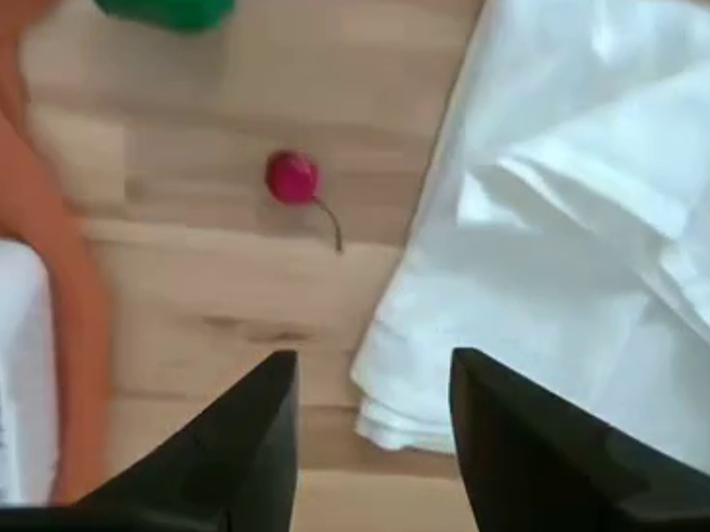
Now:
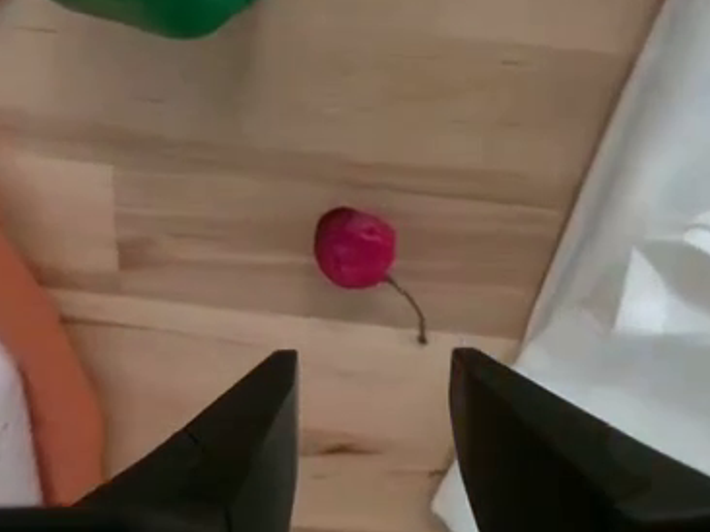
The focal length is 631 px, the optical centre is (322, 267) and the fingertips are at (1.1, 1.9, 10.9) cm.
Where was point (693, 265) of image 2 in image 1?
[500, 178]
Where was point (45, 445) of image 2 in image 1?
[64, 338]
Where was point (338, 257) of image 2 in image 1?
[281, 183]
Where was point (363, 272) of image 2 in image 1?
[298, 194]
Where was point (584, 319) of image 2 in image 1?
[442, 223]
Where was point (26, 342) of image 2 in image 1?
[56, 253]
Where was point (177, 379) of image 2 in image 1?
[165, 283]
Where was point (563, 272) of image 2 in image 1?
[428, 194]
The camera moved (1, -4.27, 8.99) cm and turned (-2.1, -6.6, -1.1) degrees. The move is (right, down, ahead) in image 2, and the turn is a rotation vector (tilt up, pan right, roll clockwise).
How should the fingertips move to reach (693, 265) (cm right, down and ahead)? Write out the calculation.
Match in image 1: (500, 178)
Lens distortion: small
With the camera's turn undone = (500, 178) rotated by (2.1, 6.6, 1.1) degrees = (585, 154)
Parallax in y = 154 − 265 = -111 px
Pixels from centre = 154 − 267 = -113 px
Depth = (focal length × move down − pixels from centre × move ahead) ÷ parallax = (631 × (-4.27) − (-113) × 8.99) ÷ (-111) = (-2694.37 − (-1015.87)) ÷ (-111) = -1678.5 ÷ (-111) = 15.1 cm
Right of the camera = (x − centre x) × depth ÷ focal length = (693 − 322) × 15.1 ÷ 631 = 8.9 cm
Down from the camera = (y − centre y) × depth ÷ focal length = (265 − 267) × 15.1 ÷ 631 = 0.0 cm
From the fingertips = (right, down, depth) − fingertips = (8.9, 0.0, 15.1) − (1.1, 1.9, 10.9) = (7.8, -1.9, 4.2) cm
Between the fingers? no
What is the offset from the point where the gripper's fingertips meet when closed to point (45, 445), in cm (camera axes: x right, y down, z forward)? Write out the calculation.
Match in image 1: (64, 338)
Lens distortion: small
With the camera's turn undone = (64, 338) rotated by (2.1, 6.6, 1.1) degrees = (145, 308)
Parallax in y = 308 − 445 = -137 px
Pixels from centre = 308 − 267 = 41 px
Depth = (focal length × move down − pixels from centre × move ahead) ÷ parallax = (631 × (-4.27) − 41 × 8.99) ÷ (-137) = (-2694.37 − 368.59) ÷ (-137) = -3062.96 ÷ (-137) = 22.4 cm
Right of the camera = (x − centre x) × depth ÷ focal length = (45 − 322) × 22.4 ÷ 631 = -9.8 cm
Down from the camera = (y − centre y) × depth ÷ focal length = (445 − 267) × 22.4 ÷ 631 = 6.3 cm
From the fingertips = (right, down, depth) − fingertips = (-9.8, 6.3, 22.4) − (1.1, 1.9, 10.9) = (-10.9, 4.4, 11.5) cm
Between the fingers? no
